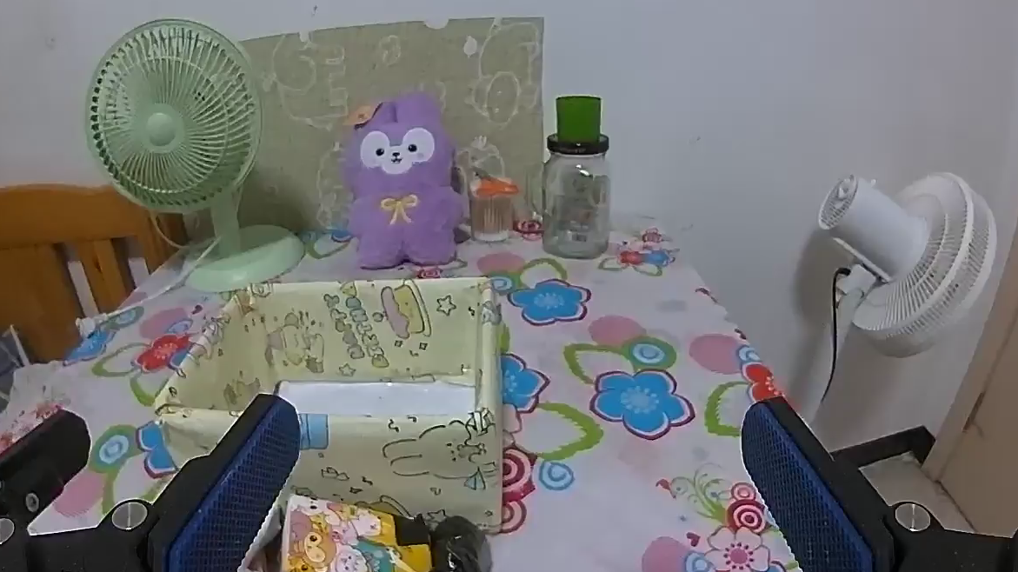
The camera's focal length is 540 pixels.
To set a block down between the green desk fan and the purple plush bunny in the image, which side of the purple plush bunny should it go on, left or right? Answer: left
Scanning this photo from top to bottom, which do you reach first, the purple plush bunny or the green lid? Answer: the green lid
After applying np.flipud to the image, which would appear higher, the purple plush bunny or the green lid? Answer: the purple plush bunny
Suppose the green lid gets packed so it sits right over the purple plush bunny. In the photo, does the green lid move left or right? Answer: left
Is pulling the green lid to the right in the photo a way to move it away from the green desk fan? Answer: yes
